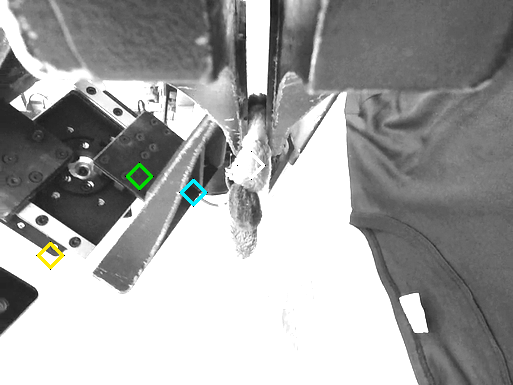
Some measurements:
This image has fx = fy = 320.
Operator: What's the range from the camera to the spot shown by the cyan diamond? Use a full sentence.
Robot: The camera is separated from the spot shown by the cyan diamond by 0.192 m.
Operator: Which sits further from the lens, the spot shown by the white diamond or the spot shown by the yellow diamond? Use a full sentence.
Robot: Of the spot shown by the yellow diamond and the spot shown by the white diamond, the one farther from the camera is the spot shown by the yellow diamond.
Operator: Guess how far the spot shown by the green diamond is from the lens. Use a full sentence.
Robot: Seen from the camera, the spot shown by the green diamond lies at a depth of 0.189 m.
